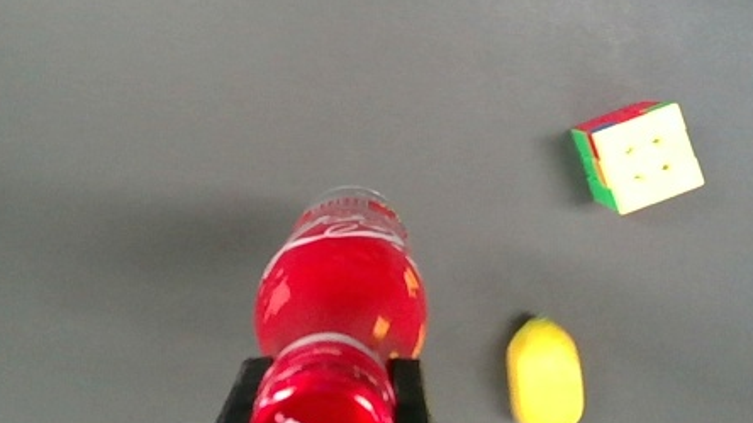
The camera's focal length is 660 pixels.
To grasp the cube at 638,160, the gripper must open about 6.1cm.
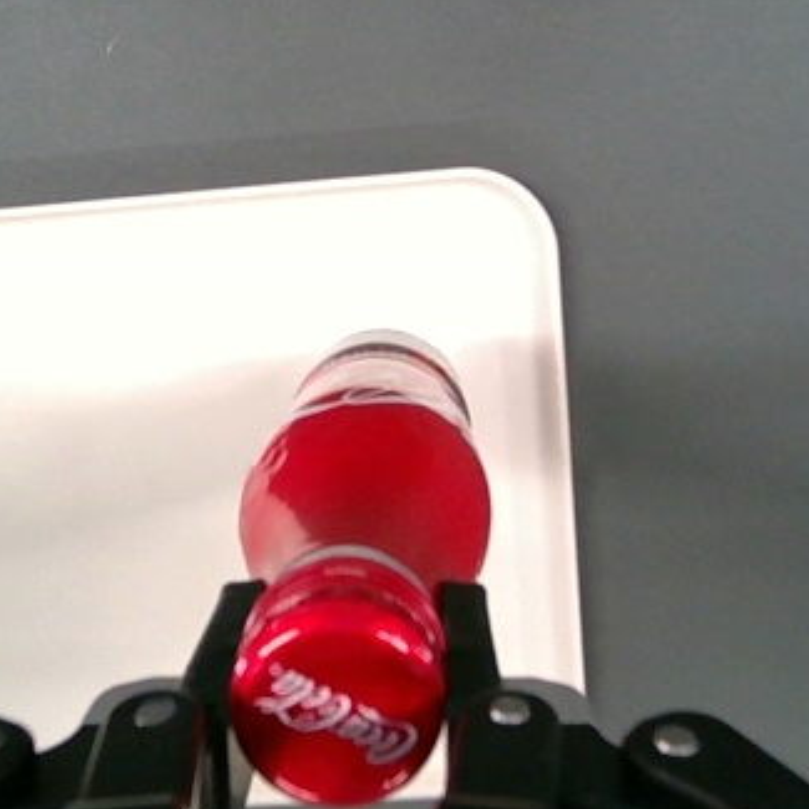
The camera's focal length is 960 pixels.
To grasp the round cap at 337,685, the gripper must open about 2.6cm.
